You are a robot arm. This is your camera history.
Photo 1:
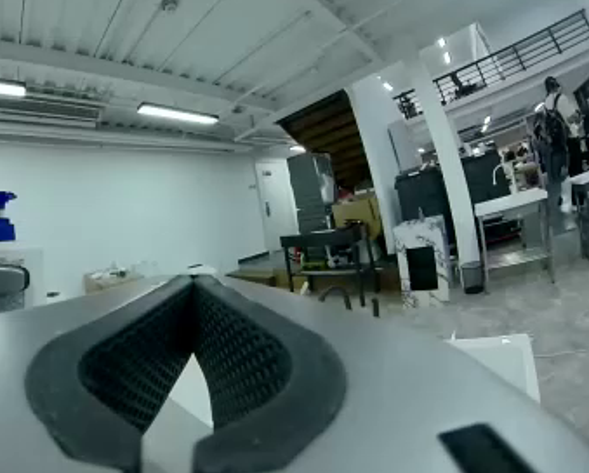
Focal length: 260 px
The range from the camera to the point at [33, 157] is 2.25 m.
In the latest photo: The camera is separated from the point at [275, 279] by 4.48 m.
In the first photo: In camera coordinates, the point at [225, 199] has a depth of 5.01 m.
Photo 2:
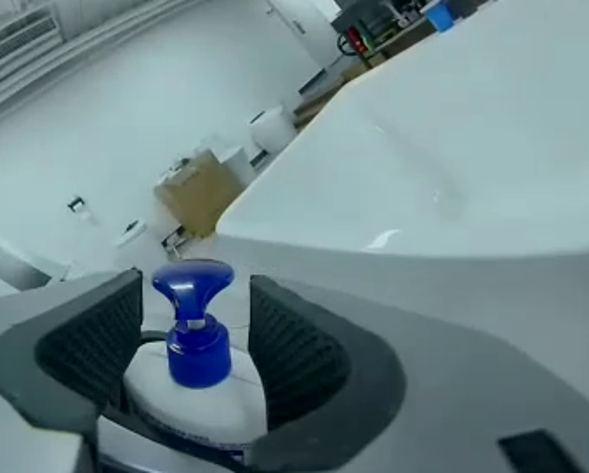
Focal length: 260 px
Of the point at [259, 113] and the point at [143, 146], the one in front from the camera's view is the point at [143, 146].
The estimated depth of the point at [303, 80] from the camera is 3.98 m.
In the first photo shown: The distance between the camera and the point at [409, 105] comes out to 8.06 m.
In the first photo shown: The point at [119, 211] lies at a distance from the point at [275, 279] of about 2.69 m.
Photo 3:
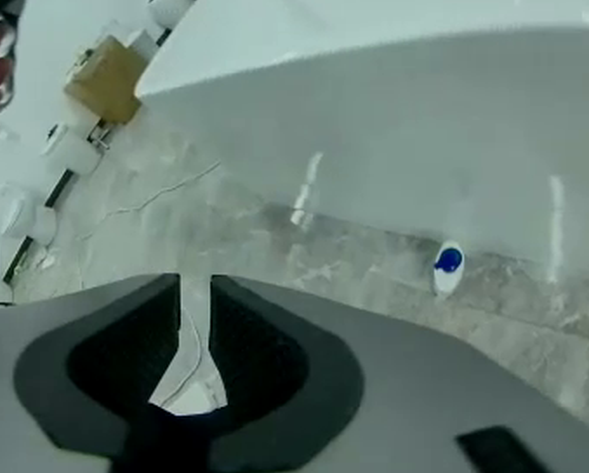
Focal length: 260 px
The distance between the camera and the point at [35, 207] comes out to 1.68 m.
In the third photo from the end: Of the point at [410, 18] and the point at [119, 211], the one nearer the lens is the point at [410, 18].
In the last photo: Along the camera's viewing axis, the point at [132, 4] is 1.90 m out.
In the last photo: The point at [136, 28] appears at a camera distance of 2.08 m.
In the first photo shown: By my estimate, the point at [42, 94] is 1.56 m from the camera.
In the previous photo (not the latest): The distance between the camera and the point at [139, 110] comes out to 2.54 m.
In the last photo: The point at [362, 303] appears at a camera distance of 0.71 m.
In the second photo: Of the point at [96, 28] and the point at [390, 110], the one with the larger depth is the point at [96, 28].
